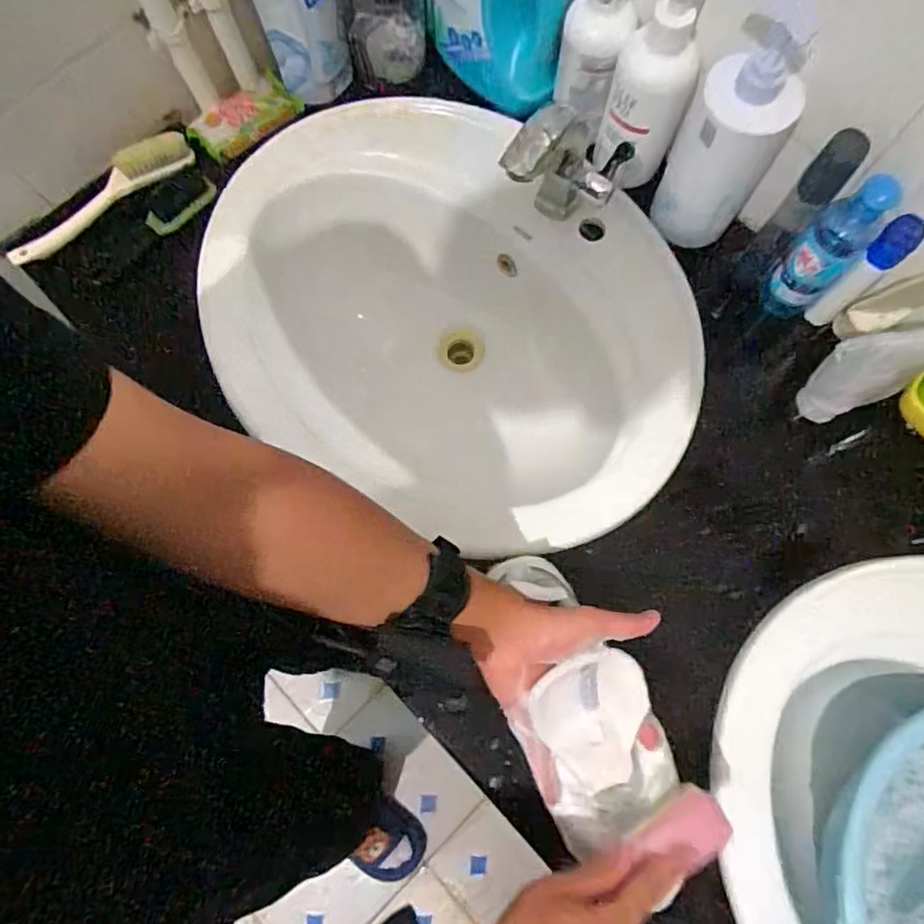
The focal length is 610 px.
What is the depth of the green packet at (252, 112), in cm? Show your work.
Edges: (201, 148), (287, 90)
Real size: about 11.7 cm
Size in pixels = sqrt((287 - 201)^2 + (148 - 90)^2) = 104 px
Depth = focal length * real size / size in pixels = 610 * 11.7 / 104 = 68.6 cm
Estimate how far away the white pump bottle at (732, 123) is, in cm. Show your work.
Edges: (809, 0), (670, 243)
Real size: about 25.7 cm
Size in pixels = sqrt((809 - 670)^2 + (243 - 0)^2) = 280 px
Depth = focal length * real size / size in pixels = 610 * 25.7 / 280 = 56.0 cm
